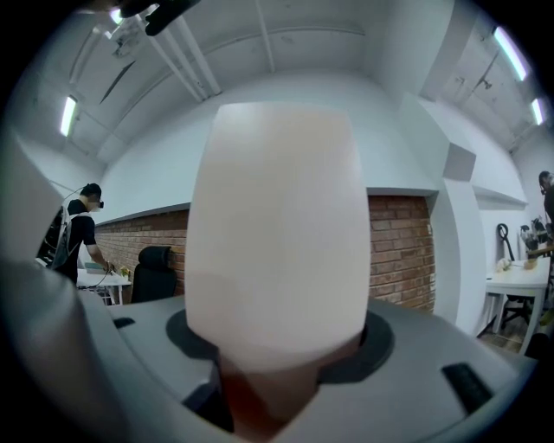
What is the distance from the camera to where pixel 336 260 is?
0.182 feet

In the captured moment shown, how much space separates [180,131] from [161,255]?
1167 millimetres

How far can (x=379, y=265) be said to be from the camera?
1.877ft

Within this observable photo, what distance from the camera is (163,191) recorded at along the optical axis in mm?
779

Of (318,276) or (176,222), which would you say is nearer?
(318,276)

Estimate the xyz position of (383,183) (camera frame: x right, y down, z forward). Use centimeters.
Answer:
(52.7, -18.5, 53.3)

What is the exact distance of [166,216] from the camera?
0.881 metres

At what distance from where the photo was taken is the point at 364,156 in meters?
0.585

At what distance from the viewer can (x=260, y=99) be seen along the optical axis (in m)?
0.825

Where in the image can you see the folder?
[282,225]

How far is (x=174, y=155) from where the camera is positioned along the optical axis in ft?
2.840

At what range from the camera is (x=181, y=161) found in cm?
81.6

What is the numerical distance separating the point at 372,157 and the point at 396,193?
0.232m

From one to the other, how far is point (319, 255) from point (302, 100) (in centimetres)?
118.8

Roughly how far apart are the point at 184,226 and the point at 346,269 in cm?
103.6

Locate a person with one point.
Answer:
(82, 230)

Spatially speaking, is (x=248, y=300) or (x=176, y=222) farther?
(x=176, y=222)

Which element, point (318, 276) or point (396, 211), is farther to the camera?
point (396, 211)

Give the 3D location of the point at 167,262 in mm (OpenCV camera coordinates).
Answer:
(-722, 272, 683)
